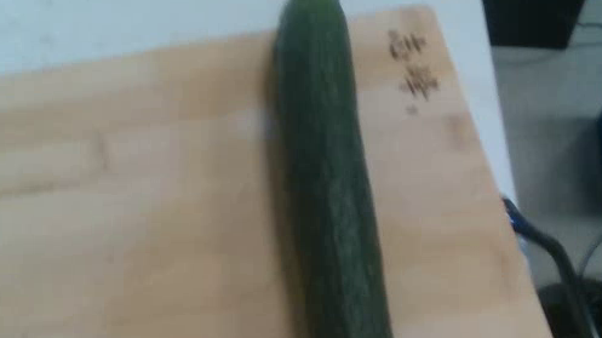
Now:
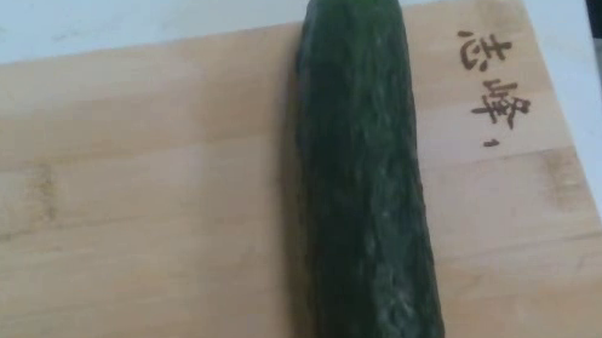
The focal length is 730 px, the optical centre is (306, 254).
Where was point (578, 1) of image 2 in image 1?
[477, 10]
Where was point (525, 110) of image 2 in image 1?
[435, 87]
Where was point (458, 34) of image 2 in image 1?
[388, 33]
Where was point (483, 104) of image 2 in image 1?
[406, 82]
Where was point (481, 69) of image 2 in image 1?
[404, 58]
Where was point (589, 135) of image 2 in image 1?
[484, 104]
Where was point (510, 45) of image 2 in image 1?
[424, 40]
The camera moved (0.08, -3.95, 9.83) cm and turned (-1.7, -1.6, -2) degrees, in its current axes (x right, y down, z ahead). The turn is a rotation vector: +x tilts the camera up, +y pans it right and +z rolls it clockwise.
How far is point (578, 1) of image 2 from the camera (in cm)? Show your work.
Same point in image 1: (477, 10)
Lens distortion: small
Without the rotation = (477, 10) rotated by (1.7, 1.6, 2) degrees = (510, -10)
Shift in x = 510 - 578 = -68 px
Pixels from centre = 510 - 306 = 204 px
Depth = (focal length * move right - pixels from centre * move ahead) / shift = (730 * 0.08 - 204 * 9.83) / (-68) = (58.4 - 2005.32) / (-68) = -1946.92 / (-68) = 28.6 cm
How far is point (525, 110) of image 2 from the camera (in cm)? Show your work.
Same point in image 1: (435, 87)
Lens distortion: small
Without the rotation = (435, 87) rotated by (1.7, 1.6, 2) degrees = (463, 68)
Shift in x = 463 - 525 = -62 px
Pixels from centre = 463 - 306 = 157 px
Depth = (focal length * move right - pixels from centre * move ahead) / shift = (730 * 0.08 - 157 * 9.83) / (-62) = (58.4 - 1543.31) / (-62) = -1484.91 / (-62) = 24.0 cm
